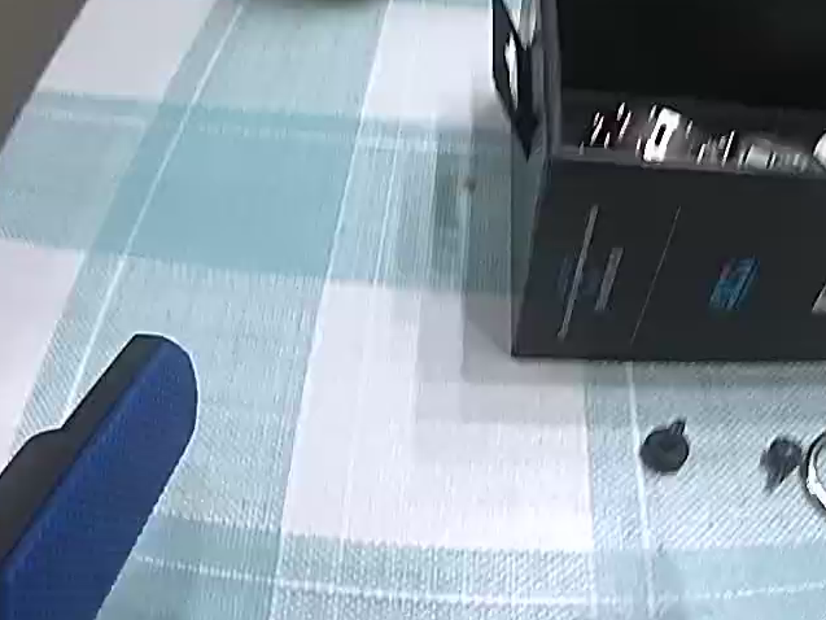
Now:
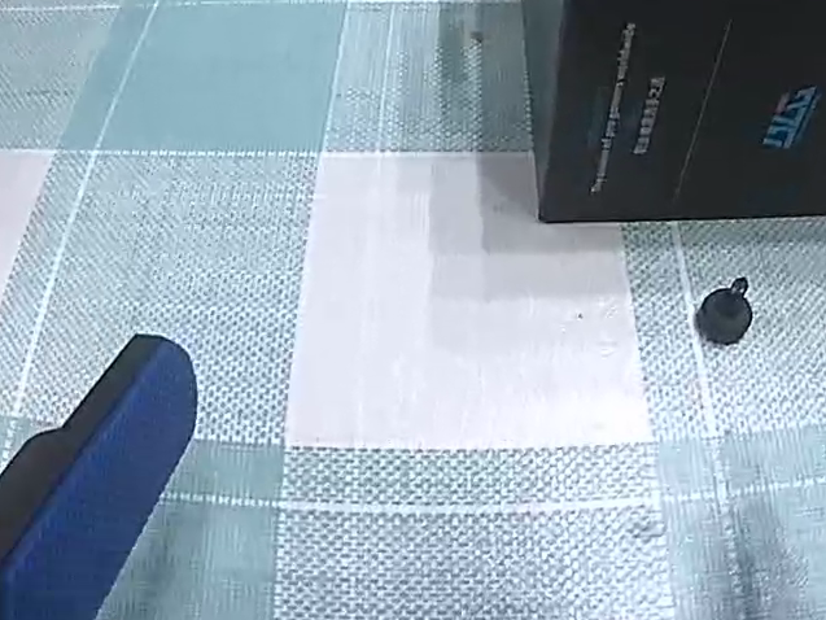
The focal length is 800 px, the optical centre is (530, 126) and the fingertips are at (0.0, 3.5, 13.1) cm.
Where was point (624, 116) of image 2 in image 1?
[587, 277]
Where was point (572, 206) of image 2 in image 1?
[541, 347]
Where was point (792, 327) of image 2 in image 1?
[726, 461]
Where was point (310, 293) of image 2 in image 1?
[310, 405]
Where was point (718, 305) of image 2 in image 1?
[659, 442]
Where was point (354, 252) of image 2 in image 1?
[350, 372]
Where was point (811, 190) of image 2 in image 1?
[752, 342]
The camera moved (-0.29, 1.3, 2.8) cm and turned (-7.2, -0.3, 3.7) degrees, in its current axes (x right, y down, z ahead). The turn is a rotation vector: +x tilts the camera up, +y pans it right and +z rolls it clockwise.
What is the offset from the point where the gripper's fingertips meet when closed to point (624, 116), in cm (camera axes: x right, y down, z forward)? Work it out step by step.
Same point in image 1: (587, 277)
Lens distortion: small
Corrected for the turn = (587, 277) rotated by (7.2, 0.3, -3.7) degrees = (597, 171)
Shift in y = 171 - 116 = 55 px
Pixels from centre = 171 - 126 = 45 px
Depth = (focal length * move down - pixels from centre * move ahead) / shift = (800 * 1.3 - 45 * 2.8) / 55 = (1040 - 126) / 55 = 914 / 55 = 16.6 cm
Right of the camera = (x - centre x) * depth / focal length = (624 - 530) * 16.6 / 800 = 2.0 cm
Down from the camera = (y - centre y) * depth / focal length = (116 - 126) * 16.6 / 800 = -0.2 cm
Offset = (right, down, depth) - fingertips = (2.0, -0.2, 16.6) - (0.0, 3.5, 13.1) = (2.0, -3.7, 3.5) cm
Would closing now pinch that exact spot? no
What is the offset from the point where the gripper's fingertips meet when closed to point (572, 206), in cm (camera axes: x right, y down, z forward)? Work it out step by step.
Same point in image 1: (541, 347)
Lens distortion: too large to triangulate
Depth by eye ≈ 17.6 cm
Right of the camera = (x - centre x) * depth / focal length = (572 - 530) * 17.6 / 800 = 0.9 cm
Down from the camera = (y - centre y) * depth / focal length = (206 - 126) * 17.6 / 800 = 1.8 cm
Offset = (right, down, depth) - fingertips = (0.9, 1.8, 17.6) - (0.0, 3.5, 13.1) = (0.9, -1.7, 4.5) cm
Would closing now pinch that exact spot? no
